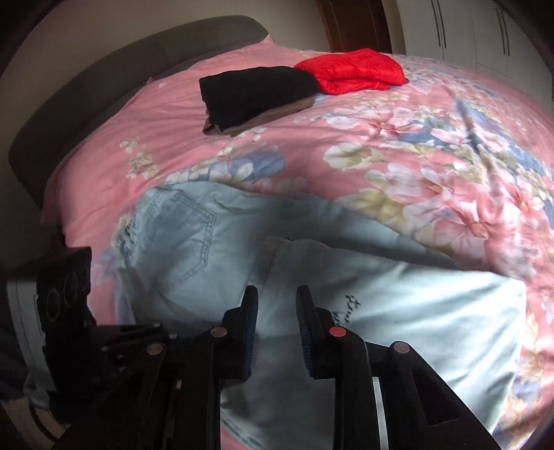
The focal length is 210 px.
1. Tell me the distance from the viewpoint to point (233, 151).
approximately 13.7 inches
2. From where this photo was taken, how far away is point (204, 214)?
approximately 8.1 inches
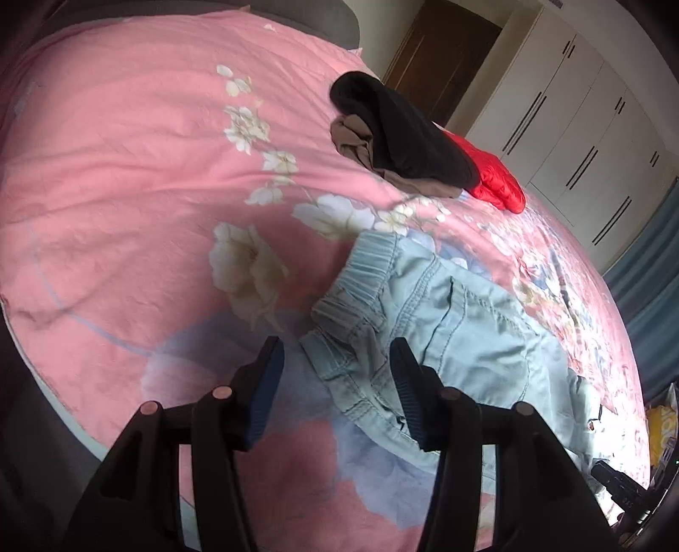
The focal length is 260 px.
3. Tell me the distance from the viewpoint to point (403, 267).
approximately 7.1 inches
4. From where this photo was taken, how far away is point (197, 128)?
approximately 7.6 inches
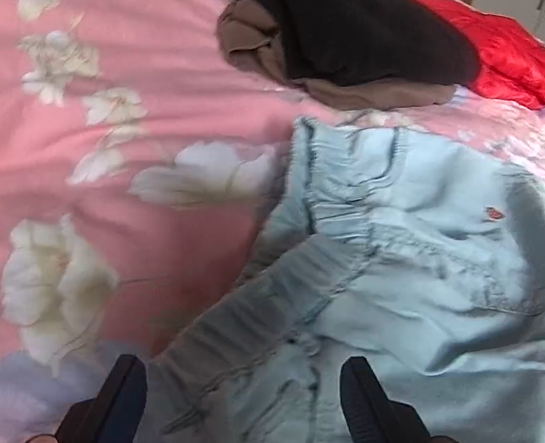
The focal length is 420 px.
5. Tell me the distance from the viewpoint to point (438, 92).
approximately 16.6 inches
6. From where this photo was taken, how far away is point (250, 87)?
approximately 13.5 inches
